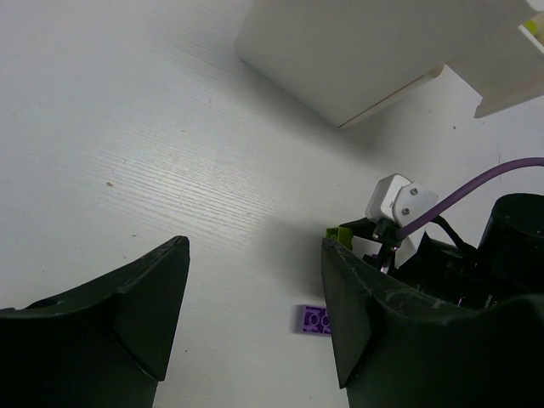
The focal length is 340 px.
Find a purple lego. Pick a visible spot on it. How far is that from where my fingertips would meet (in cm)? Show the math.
Where the fingertips would meet: at (253, 244), depth ≈ 14.9 cm
Purple lego: at (314, 314), depth ≈ 39.6 cm
Forward = object depth - fingertip depth = 39.6 - 14.9 = 24.7 cm
Right of the fingertips ≈ 6.4 cm
Down from the fingertips ≈ 11.1 cm
Distance = √(forward² + right² + down²) = √(24.7² + 6.4² + 11.1²) = 27.8 cm
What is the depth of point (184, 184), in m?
0.38
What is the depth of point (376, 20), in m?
0.29
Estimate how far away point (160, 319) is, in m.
0.11
